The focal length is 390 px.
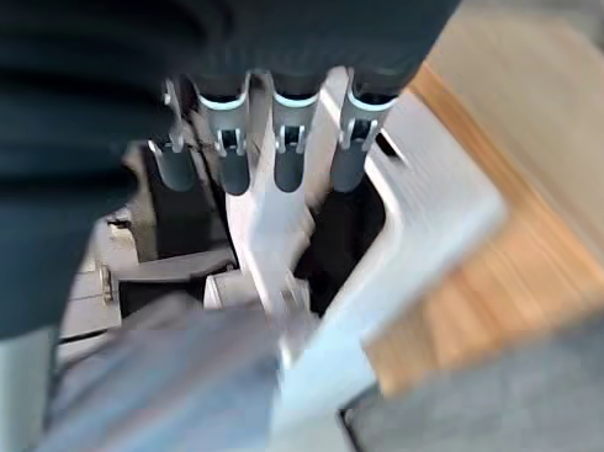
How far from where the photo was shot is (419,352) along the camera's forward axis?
1.723 ft

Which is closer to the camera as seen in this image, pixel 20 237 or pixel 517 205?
pixel 20 237

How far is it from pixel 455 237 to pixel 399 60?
348 millimetres

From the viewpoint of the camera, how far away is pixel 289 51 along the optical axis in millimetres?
75

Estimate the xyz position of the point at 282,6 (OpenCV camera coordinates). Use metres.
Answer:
(-0.003, -0.035, 0.065)

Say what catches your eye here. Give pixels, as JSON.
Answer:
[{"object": "basket", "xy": [425, 233]}]

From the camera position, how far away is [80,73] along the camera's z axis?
5.0cm

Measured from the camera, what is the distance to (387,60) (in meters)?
0.085

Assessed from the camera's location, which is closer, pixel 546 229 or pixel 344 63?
pixel 344 63

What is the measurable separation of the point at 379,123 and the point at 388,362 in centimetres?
51.0

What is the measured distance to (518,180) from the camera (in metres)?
0.403

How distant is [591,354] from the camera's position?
2.489 feet

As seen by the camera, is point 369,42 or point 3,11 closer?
point 3,11

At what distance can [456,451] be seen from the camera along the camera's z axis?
101.2 centimetres

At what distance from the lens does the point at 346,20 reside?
0.072m

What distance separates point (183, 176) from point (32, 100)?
0.401 ft

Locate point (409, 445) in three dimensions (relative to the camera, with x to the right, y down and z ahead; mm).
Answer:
(306, 631, 1139)
